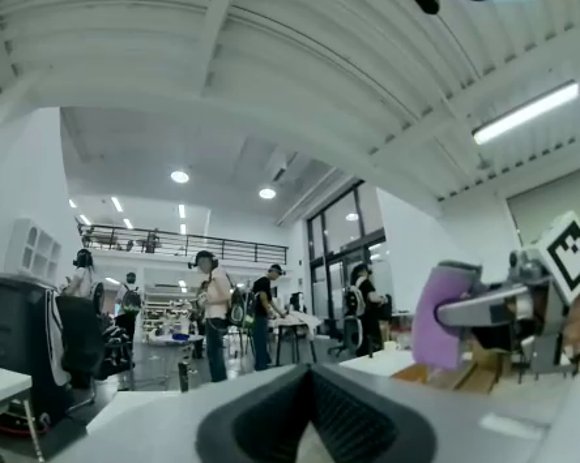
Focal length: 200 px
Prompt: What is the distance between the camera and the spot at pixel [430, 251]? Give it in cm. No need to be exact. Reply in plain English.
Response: In camera coordinates, the spot at pixel [430, 251] has a depth of 319 centimetres.

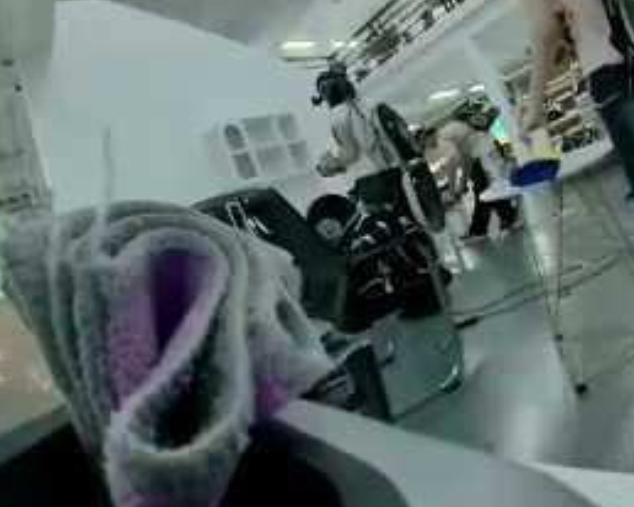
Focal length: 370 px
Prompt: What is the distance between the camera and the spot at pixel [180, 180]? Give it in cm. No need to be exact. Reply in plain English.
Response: In camera coordinates, the spot at pixel [180, 180] has a depth of 302 centimetres.

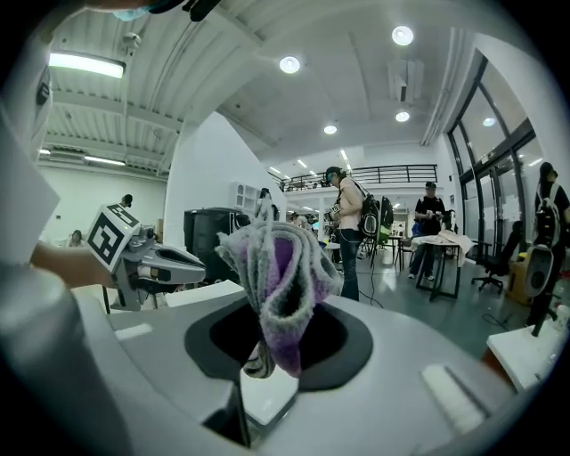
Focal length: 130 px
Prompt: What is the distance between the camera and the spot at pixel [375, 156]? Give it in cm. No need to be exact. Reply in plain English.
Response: In camera coordinates, the spot at pixel [375, 156] has a depth of 519 centimetres.

